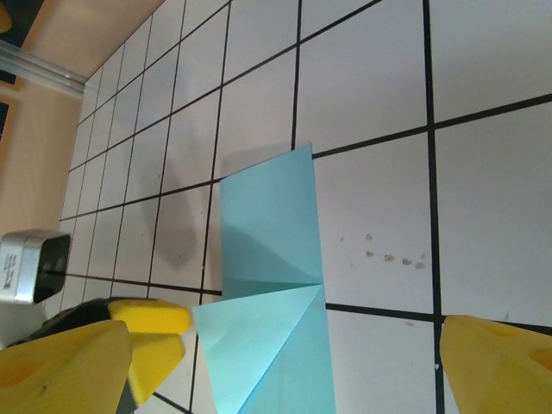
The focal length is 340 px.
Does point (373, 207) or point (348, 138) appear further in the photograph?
point (348, 138)

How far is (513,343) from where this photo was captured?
71 mm

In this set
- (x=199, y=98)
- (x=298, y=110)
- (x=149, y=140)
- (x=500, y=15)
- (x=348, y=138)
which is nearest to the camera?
(x=500, y=15)

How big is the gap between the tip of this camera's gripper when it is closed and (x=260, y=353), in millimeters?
154

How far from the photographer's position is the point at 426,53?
194mm

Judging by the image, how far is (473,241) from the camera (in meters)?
0.160

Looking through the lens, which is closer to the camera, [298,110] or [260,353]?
[260,353]

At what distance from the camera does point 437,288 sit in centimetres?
16.8

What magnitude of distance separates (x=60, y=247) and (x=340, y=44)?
0.242 metres

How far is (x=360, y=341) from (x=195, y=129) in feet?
0.878

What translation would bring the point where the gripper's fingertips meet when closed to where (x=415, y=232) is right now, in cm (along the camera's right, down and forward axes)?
(7.2, -2.3, 8.7)

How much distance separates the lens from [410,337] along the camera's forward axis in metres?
0.172

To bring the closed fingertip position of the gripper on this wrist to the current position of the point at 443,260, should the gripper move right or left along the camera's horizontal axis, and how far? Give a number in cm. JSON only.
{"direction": "right", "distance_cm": 8.1}

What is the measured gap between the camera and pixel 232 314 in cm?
24.2

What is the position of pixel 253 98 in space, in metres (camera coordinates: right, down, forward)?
(-0.020, -0.099, 0.300)

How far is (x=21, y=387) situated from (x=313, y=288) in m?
0.174

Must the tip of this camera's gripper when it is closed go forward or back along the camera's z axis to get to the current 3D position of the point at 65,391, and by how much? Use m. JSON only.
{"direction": "back", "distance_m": 0.025}

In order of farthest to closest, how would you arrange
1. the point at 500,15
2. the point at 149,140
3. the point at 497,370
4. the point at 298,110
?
1. the point at 149,140
2. the point at 298,110
3. the point at 500,15
4. the point at 497,370

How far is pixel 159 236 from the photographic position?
0.373 metres

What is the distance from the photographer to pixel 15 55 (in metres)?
0.684

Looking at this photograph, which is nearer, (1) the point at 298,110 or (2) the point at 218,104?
(1) the point at 298,110

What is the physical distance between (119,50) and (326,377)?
632mm

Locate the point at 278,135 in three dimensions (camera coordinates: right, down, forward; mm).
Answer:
(2, -59, 269)

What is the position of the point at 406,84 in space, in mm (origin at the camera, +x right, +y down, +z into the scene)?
(77, -74, 199)

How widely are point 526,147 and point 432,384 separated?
0.387ft

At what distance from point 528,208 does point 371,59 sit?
13.1 centimetres

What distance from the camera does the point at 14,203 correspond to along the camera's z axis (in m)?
0.683
